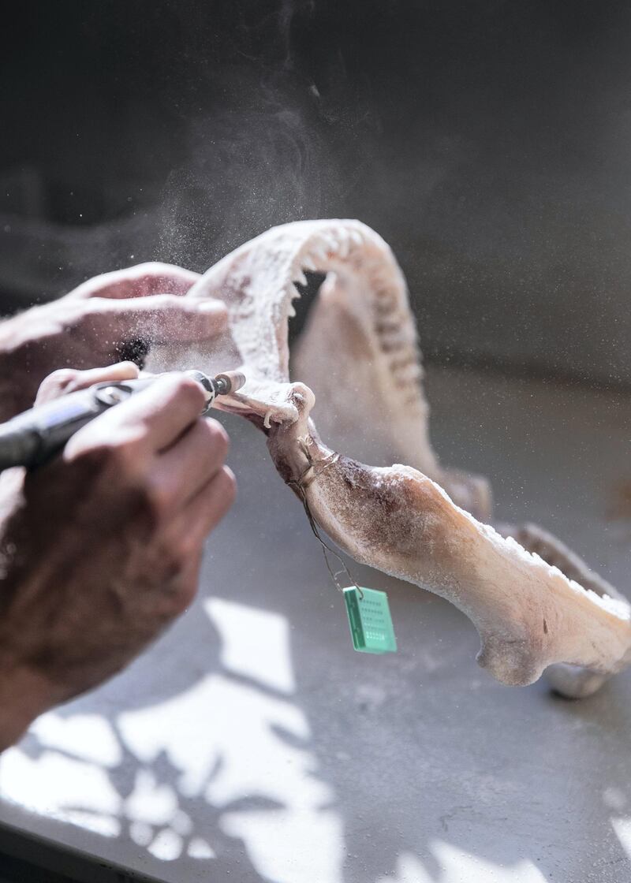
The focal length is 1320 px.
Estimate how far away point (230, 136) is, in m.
0.775
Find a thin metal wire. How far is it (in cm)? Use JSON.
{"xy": [314, 524], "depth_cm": 74.7}
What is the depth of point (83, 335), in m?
0.818
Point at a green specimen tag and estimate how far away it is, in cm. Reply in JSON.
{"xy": [369, 620], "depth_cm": 72.3}
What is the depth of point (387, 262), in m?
0.826
